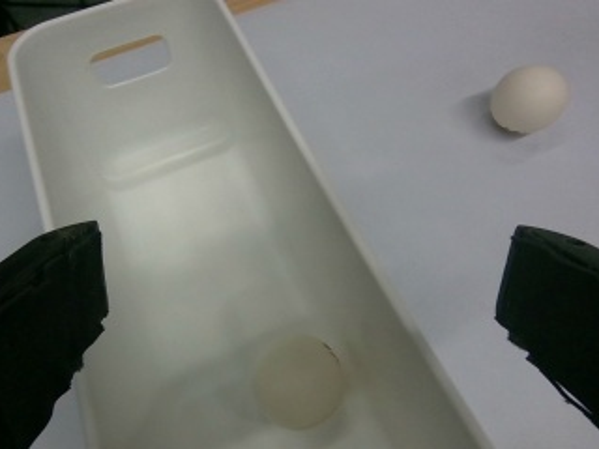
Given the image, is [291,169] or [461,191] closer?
[291,169]

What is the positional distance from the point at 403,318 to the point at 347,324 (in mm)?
63

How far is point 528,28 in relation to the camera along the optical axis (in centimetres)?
31.6

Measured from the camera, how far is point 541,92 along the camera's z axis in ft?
0.797

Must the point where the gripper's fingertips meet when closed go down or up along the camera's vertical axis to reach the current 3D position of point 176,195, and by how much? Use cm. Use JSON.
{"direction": "up", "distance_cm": 2.5}

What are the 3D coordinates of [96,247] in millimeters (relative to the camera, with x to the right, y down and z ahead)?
(-41, 5, 79)

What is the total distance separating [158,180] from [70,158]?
0.187 ft

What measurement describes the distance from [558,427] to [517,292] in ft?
0.516

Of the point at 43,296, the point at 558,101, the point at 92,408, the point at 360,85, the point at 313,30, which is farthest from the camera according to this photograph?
the point at 313,30

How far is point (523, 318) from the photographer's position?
0.084 meters

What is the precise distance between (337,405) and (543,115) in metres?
0.201

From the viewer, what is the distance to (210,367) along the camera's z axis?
0.201 metres

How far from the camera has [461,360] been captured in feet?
0.683

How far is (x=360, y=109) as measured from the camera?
27.8 centimetres

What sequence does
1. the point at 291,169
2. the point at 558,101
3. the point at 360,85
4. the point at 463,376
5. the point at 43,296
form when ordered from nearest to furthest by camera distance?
1. the point at 43,296
2. the point at 291,169
3. the point at 463,376
4. the point at 558,101
5. the point at 360,85

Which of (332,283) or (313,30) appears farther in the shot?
(313,30)

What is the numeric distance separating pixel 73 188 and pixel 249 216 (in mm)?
96

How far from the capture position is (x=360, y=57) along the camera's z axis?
0.300 metres

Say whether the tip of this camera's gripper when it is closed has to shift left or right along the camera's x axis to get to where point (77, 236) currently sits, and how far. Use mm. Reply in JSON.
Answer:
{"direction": "left", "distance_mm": 43}

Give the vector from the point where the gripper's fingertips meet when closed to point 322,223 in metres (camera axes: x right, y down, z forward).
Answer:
(0.009, -0.008, 0.041)

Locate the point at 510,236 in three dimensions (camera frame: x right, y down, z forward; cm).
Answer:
(11.8, 0.7, 23.9)

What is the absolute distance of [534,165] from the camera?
0.262 m

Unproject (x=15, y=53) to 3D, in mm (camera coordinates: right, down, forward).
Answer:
(-125, -76, 167)

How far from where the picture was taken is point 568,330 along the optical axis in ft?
0.246

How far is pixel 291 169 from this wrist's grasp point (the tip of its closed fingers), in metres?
0.062

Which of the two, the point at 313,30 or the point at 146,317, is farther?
the point at 313,30

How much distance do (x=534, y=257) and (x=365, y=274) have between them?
5.9 centimetres
